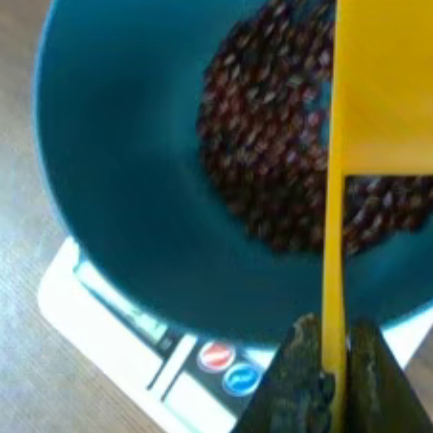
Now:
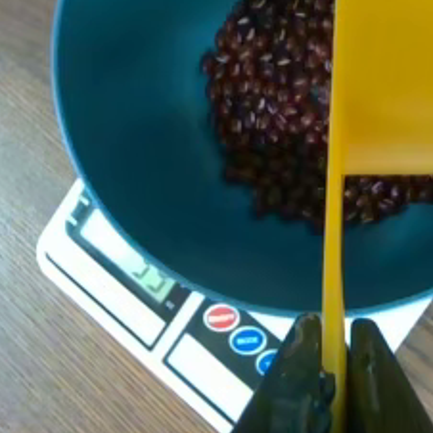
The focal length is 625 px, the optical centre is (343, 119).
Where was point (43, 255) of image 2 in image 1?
[43, 299]
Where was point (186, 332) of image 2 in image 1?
[183, 371]
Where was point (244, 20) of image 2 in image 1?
[230, 57]
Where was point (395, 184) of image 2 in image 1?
[379, 213]
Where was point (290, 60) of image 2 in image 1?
[275, 95]
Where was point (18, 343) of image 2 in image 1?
[25, 386]
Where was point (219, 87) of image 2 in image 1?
[207, 123]
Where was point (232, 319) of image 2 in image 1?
[227, 356]
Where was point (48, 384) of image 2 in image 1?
[54, 426]
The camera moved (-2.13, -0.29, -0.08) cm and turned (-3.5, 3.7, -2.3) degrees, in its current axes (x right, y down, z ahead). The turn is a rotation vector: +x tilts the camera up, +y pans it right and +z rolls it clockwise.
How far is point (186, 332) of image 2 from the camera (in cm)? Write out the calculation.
Same point in image 1: (183, 371)
Lens distortion: small
Without the rotation = (183, 371) rotated by (3.5, -3.7, 2.3) degrees = (134, 325)
Shift in x = 134 - 186 = -52 px
Pixels from centre = 134 - 343 = -209 px
Depth = (focal length * move right - pixels from centre * move ahead) / shift = (625 * (-2.13) - (-209) * (-0.08)) / (-52) = (-1331.25 - 16.72) / (-52) = -1347.97 / (-52) = 25.9 cm
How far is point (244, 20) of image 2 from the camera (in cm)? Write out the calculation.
Same point in image 1: (230, 57)
Lens distortion: small
Without the rotation = (230, 57) rotated by (3.5, -3.7, 2.3) degrees = (190, 12)
Shift in x = 190 - 244 = -54 px
Pixels from centre = 190 - 343 = -153 px
Depth = (focal length * move right - pixels from centre * move ahead) / shift = (625 * (-2.13) - (-153) * (-0.08)) / (-54) = (-1331.25 - 12.24) / (-54) = -1343.49 / (-54) = 24.9 cm
